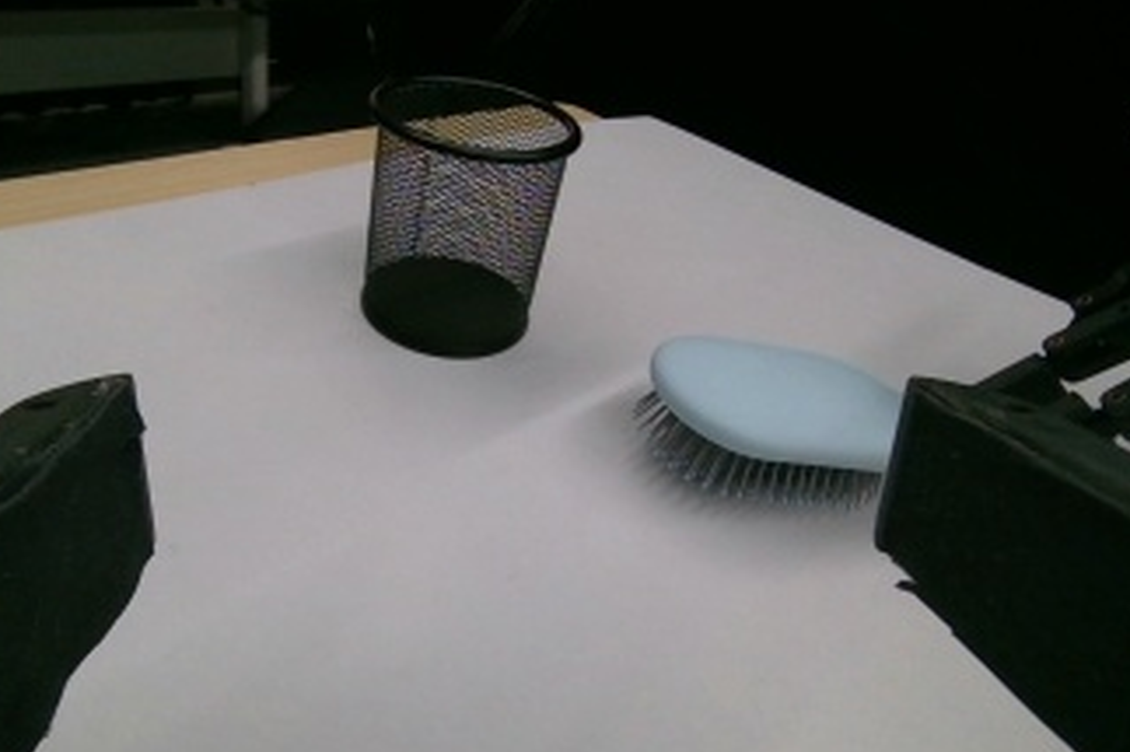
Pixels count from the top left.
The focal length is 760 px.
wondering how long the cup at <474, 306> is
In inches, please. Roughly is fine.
~5 in
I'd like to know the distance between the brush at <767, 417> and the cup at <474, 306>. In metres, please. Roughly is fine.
~0.13 m
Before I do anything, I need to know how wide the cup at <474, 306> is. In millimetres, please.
~76 mm
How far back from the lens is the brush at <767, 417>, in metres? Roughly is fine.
~0.28 m
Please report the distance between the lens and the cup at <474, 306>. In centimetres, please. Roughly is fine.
~33 cm
